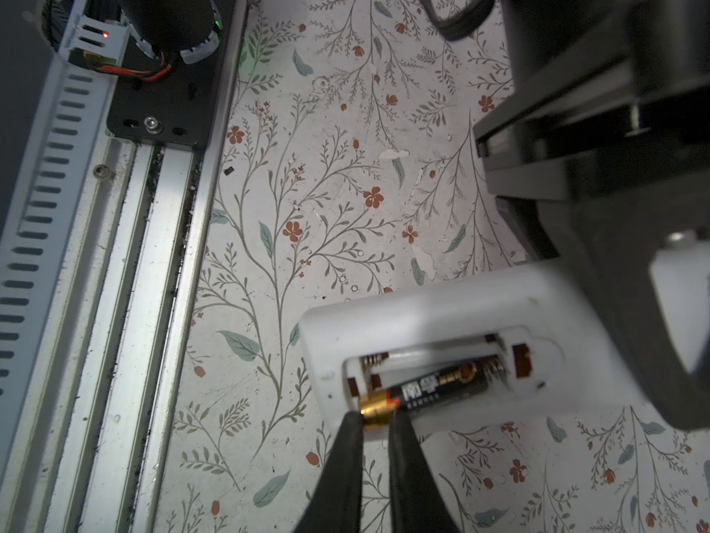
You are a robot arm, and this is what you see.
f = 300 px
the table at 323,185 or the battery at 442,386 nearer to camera The battery
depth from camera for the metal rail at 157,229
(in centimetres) About 24.2cm
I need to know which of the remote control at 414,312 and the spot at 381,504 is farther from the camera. The spot at 381,504
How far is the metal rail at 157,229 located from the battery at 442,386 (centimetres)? About 24.1cm
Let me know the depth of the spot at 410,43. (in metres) About 0.301m
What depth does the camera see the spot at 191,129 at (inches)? About 9.8in
